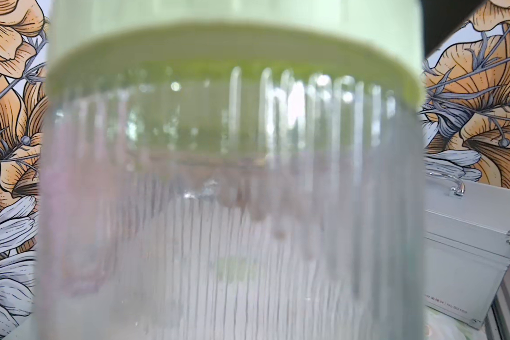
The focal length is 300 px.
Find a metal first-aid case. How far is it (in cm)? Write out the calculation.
Location: (475, 214)
Opposite edges: (449, 315), (479, 183)
Apparent size = sqrt((479 - 449)**2 + (315 - 183)**2) = 135 px
Physical size ~ 21.1 cm
Depth = focal length * physical size / apparent size = 300 * 21.1 / 135 = 46.9 cm
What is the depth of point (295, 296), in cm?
9.0
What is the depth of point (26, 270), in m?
0.535
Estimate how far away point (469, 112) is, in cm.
53.9
